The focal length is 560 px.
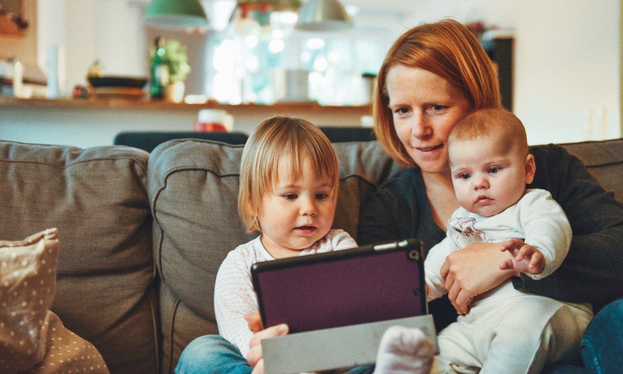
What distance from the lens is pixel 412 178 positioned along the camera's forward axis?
144 cm

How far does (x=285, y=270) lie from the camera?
0.85 metres

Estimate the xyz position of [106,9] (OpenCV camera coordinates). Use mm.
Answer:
(-2519, -2188, 6881)

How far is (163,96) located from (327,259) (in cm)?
333

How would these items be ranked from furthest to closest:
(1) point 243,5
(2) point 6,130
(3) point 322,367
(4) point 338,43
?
(4) point 338,43 → (1) point 243,5 → (2) point 6,130 → (3) point 322,367

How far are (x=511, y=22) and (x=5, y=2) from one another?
4.68 m

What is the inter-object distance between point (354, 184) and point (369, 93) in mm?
2588

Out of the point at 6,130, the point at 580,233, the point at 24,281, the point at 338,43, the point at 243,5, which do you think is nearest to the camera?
the point at 24,281

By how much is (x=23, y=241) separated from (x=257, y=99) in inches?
247

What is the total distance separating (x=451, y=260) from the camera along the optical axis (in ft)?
3.73

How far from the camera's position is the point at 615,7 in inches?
141

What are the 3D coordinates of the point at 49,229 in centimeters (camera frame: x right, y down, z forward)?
(-49, 8, 104)

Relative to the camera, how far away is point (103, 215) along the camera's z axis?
134 cm

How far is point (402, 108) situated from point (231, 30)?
640 centimetres

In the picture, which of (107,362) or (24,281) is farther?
(107,362)

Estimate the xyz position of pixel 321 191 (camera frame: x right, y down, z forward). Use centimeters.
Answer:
(2, 1, 121)

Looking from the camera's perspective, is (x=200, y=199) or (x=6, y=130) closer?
(x=200, y=199)

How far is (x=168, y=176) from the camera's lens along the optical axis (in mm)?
1379

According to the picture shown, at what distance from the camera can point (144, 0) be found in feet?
22.8

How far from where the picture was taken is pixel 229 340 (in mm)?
1096

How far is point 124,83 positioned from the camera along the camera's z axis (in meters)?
3.58

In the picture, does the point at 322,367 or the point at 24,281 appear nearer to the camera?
the point at 322,367

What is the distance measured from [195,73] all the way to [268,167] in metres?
6.44
